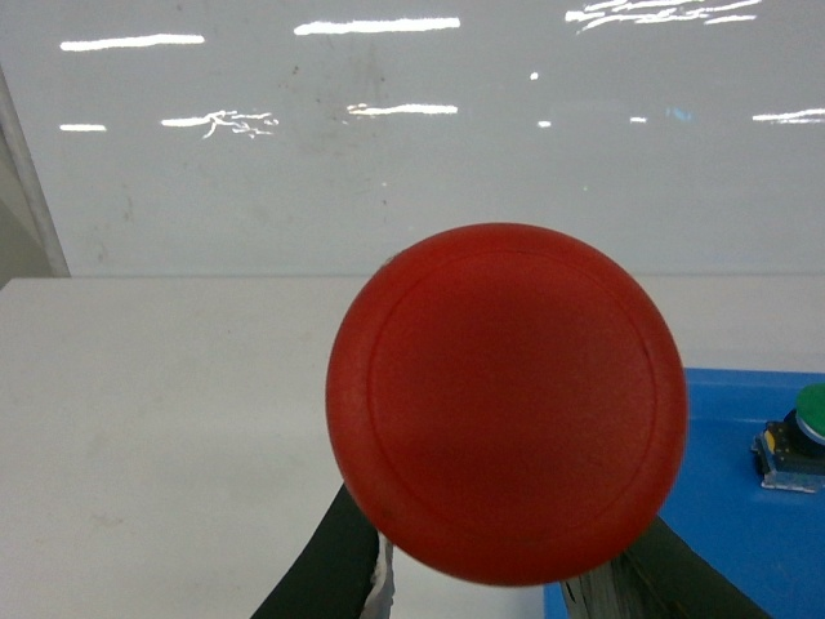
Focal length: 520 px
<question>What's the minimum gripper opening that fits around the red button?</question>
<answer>Approx. 44 mm.</answer>
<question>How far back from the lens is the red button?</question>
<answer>Approx. 61 mm.</answer>
